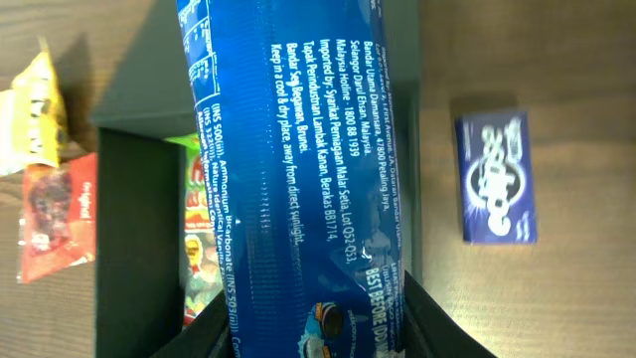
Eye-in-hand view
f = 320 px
> Compute the depth of the spot at pixel 184,87 in camera coordinates.
19.3 cm
> Let me know whether the spot at pixel 462,62 is farther from the camera than 10 cm. (yes/no)
Yes
> From the camera's point of view, which is nearer: the spot at pixel 46,114 or the spot at pixel 38,18?
The spot at pixel 46,114
